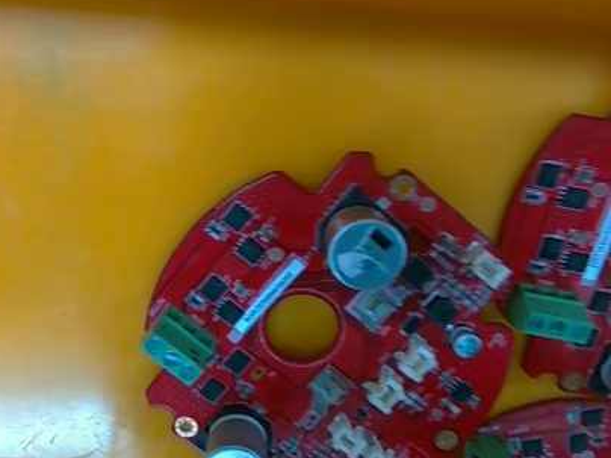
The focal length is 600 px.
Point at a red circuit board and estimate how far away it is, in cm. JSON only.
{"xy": [279, 225], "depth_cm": 14.4}
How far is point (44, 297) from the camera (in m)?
0.15
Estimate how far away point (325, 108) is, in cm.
13.8
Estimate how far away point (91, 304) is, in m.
0.15
